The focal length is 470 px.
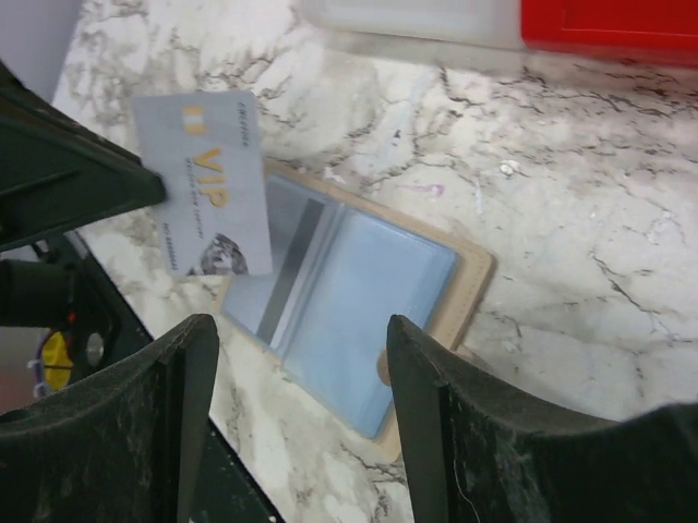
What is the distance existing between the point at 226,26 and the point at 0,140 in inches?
8.22

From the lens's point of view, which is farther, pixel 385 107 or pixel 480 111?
pixel 385 107

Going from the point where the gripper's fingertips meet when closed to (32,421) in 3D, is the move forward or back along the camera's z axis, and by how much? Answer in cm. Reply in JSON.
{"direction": "back", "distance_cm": 8.4}

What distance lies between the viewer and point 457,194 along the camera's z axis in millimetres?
216

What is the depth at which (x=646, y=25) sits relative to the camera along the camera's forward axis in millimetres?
145

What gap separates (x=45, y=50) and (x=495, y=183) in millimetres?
616

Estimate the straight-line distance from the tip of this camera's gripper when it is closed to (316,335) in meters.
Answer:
0.098

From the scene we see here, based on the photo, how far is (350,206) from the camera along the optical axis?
246 millimetres

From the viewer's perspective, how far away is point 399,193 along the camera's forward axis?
23.4 cm

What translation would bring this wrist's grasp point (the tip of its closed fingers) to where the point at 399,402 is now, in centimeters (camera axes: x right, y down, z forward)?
(2.8, 1.7, -2.6)

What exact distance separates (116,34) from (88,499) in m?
0.523

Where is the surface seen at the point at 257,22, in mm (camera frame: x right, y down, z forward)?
(-63, -165, 321)

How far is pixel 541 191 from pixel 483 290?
0.151ft

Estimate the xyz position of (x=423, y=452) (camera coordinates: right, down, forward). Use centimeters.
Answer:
(1.5, 3.9, 9.7)

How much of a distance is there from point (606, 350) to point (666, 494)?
0.507 ft

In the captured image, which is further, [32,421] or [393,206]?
[393,206]

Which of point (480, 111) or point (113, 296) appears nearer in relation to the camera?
point (480, 111)

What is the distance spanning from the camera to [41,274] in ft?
1.347

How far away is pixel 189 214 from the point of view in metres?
0.210

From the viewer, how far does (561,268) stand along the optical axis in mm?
186

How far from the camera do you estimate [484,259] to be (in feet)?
0.660

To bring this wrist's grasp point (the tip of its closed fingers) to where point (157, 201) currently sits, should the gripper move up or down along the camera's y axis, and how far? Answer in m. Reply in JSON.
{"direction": "up", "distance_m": 0.046}

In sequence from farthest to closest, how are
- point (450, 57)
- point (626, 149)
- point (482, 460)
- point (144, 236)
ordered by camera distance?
point (144, 236), point (450, 57), point (626, 149), point (482, 460)

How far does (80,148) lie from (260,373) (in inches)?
6.19

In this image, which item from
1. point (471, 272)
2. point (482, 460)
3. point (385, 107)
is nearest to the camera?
point (482, 460)

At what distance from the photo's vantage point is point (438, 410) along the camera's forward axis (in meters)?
0.084

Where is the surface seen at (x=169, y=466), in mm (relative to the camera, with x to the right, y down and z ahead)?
(-38, 44, 97)
